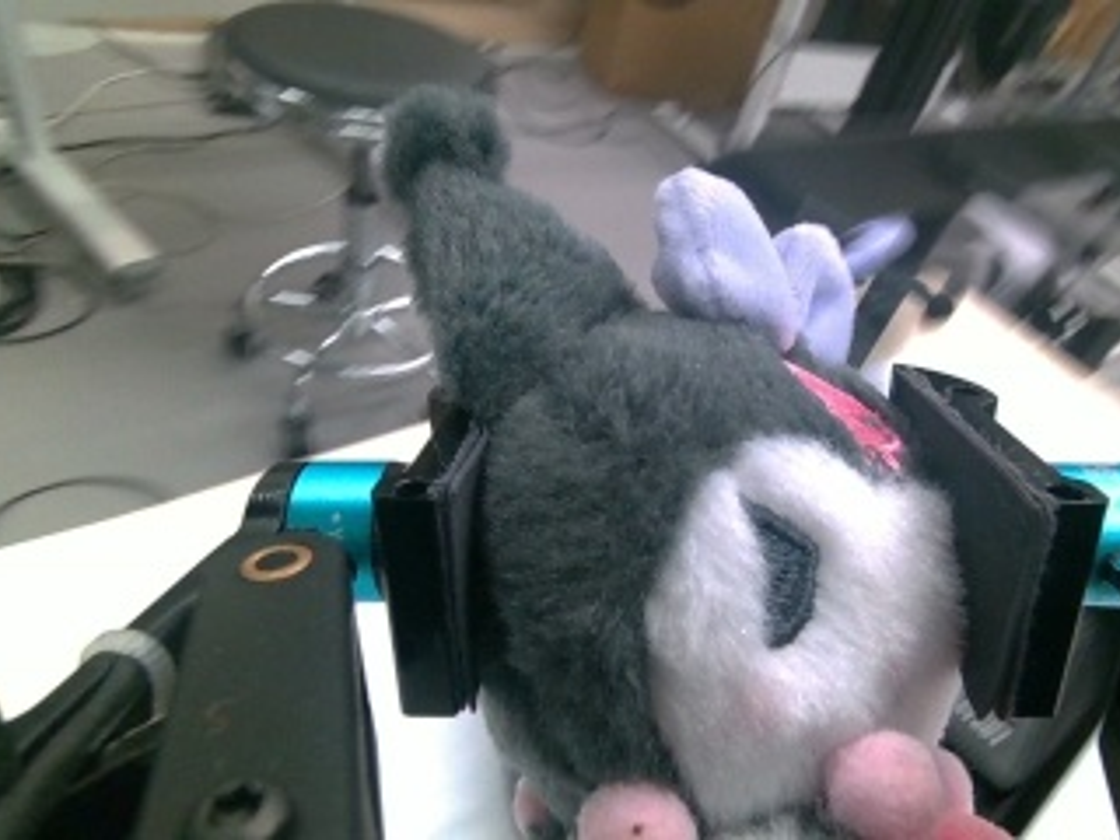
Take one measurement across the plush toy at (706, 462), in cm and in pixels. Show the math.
Actual size ≈ 5.3 cm
Endpoints: (483, 502), (900, 428)
Size in the image = √((900 − 483)² + (502 − 428)²) = 424 px
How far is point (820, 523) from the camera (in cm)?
8.3
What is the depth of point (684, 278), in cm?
10.1
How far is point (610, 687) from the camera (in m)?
0.080
